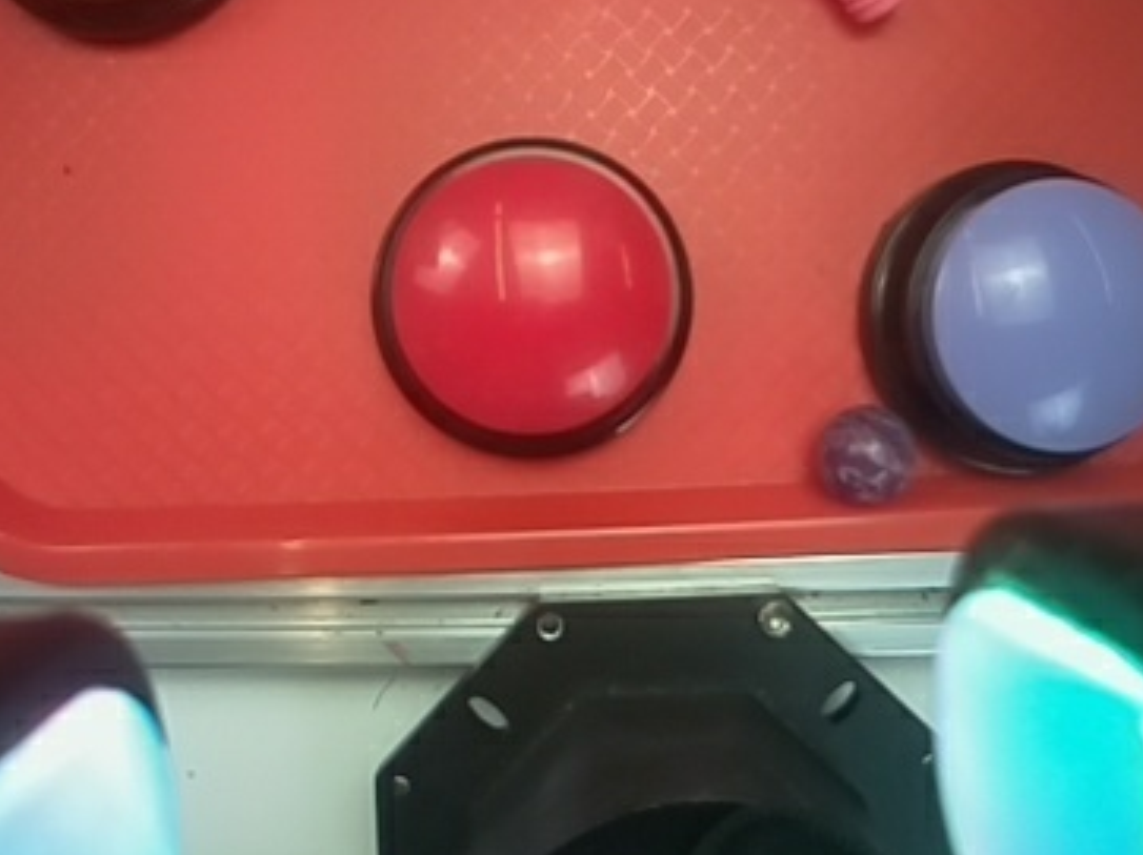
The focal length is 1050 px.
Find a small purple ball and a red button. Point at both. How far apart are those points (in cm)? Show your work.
Small purple ball: at (866, 455), depth: about 28.6 cm
Red button: at (532, 294), depth: about 26.6 cm
Difference across the image: about 10.1 cm
Depth difference = 28.6 - 26.6 = 2.0 cm
Total distance = sqrt(difference across the image^2 + depth difference^2) = sqrt(10.1^2 + 2.0^2) = 10.3 cm
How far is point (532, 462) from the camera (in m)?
0.294
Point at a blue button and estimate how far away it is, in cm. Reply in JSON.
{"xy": [1040, 313], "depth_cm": 26.7}
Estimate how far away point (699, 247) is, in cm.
29.8
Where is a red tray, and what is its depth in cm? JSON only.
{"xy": [247, 260], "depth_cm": 29.6}
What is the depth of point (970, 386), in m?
0.269
